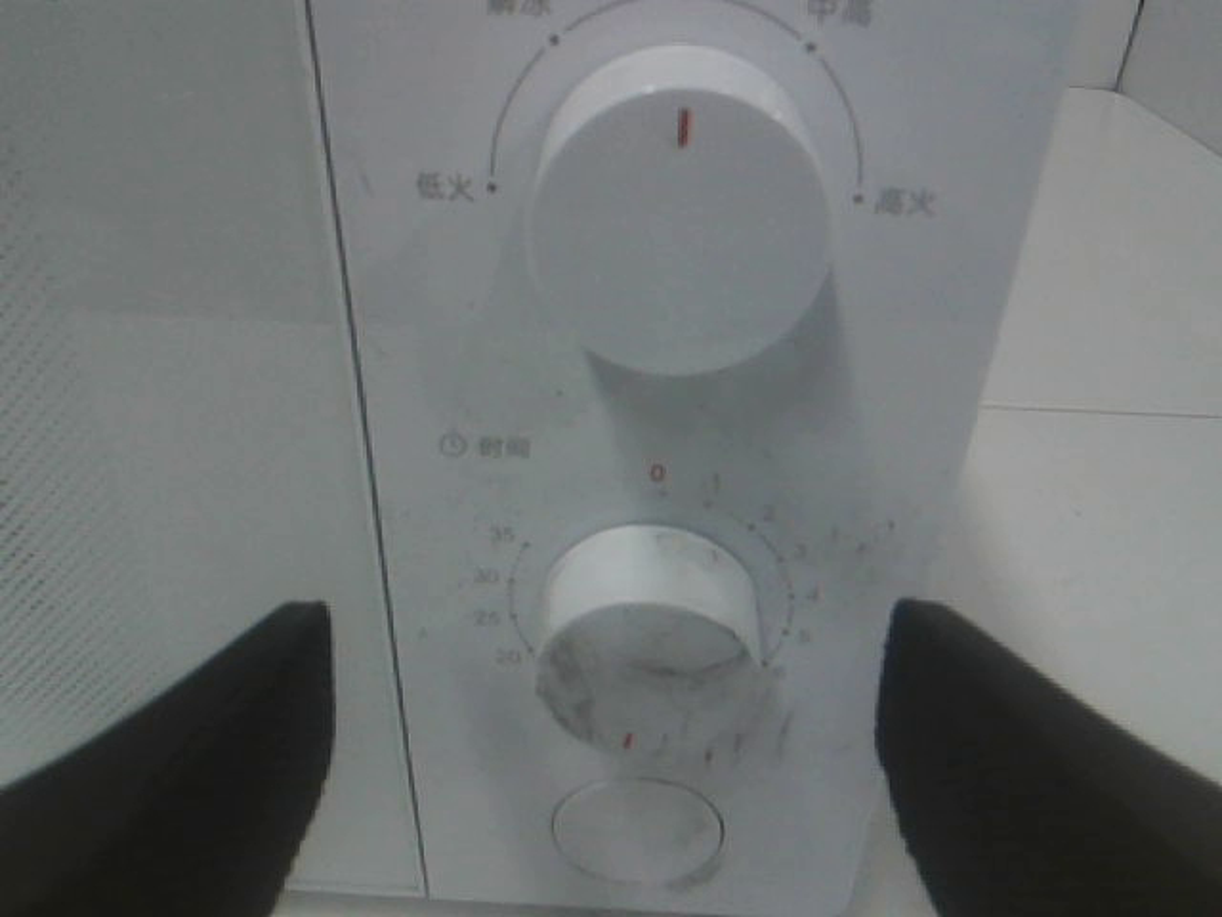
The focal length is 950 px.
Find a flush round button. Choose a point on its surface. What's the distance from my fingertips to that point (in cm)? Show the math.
Where the fingertips would meet: at (611, 670), depth ~ 12.0 cm
Flush round button: at (634, 831), depth ~ 19.9 cm
Forward = object depth - fingertip depth = 19.9 - 12.0 = 7.9 cm
Right of the fingertips ~ 0.5 cm
Down from the fingertips ~ 5.4 cm
Total distance = sqrt(forward**2 + right**2 + down**2) = sqrt(7.9**2 + 0.5**2 + 5.4**2) = 9.6 cm
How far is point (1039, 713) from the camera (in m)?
0.089
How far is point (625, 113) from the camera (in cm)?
10.5
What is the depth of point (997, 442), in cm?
41.5
